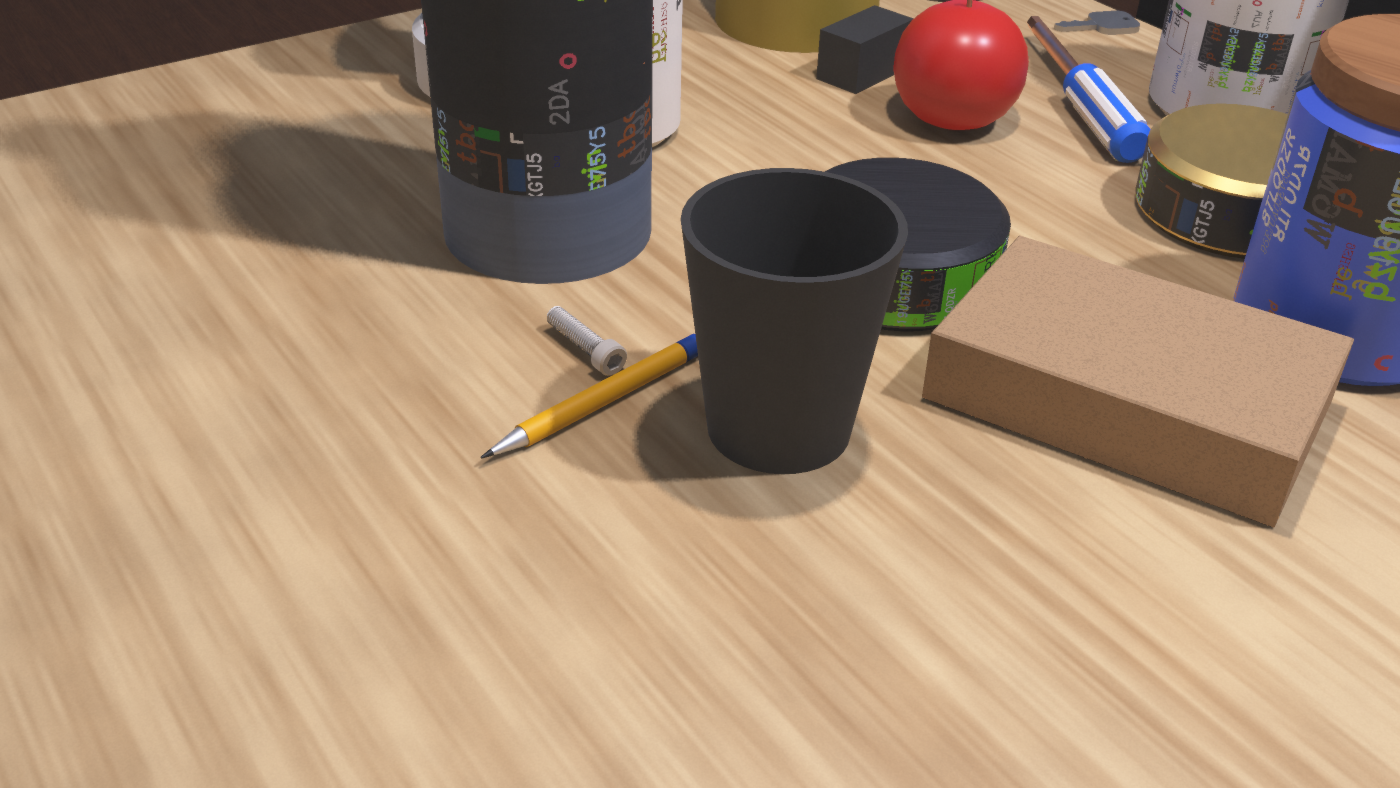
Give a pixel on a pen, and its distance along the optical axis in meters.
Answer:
[596, 396], 0.500 meters

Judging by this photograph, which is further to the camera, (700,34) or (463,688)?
(700,34)

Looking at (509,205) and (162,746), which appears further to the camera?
(509,205)

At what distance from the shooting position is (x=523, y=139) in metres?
0.53

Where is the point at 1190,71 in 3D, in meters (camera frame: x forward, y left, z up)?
(0.679, -0.234, 0.154)

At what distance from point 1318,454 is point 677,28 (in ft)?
1.07

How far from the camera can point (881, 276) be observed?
17.08 inches

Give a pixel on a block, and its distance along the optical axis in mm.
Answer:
(860,49), 706 mm

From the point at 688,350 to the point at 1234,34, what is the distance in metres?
0.32

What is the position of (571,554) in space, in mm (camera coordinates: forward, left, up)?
(446, 40, -50)

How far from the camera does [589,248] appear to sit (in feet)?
1.86

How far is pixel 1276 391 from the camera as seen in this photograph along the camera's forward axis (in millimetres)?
474

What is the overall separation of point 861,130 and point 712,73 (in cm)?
9.5

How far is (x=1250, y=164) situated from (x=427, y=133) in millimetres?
369

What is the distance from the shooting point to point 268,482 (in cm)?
47.0

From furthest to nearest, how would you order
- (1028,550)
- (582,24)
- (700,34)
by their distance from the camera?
1. (700,34)
2. (582,24)
3. (1028,550)

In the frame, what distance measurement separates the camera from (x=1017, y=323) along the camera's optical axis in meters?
0.50

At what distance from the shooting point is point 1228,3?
0.65 m

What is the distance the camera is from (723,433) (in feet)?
1.57
